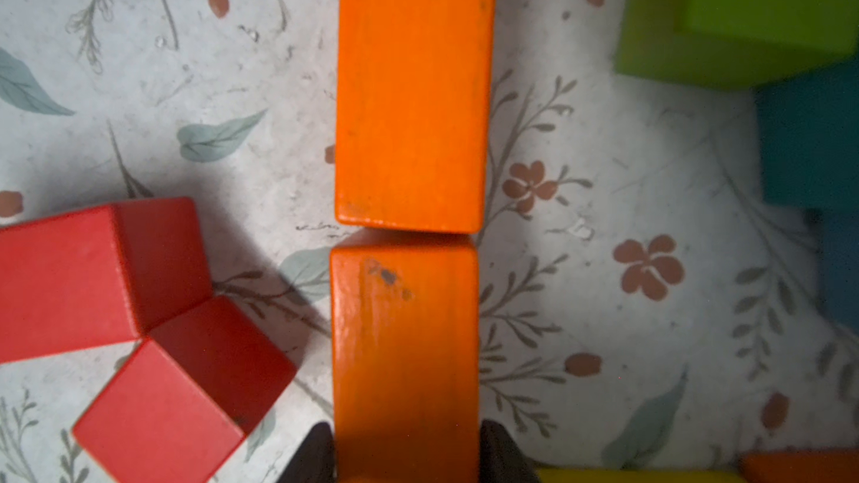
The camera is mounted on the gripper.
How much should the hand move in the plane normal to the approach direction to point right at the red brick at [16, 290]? Left by 8.6 centimeters and up by 3.7 centimeters
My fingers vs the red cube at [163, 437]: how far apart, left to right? Left by 5.4 centimeters
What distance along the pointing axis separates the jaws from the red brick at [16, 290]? 0.7 centimeters
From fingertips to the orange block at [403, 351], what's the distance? 3.1 centimeters
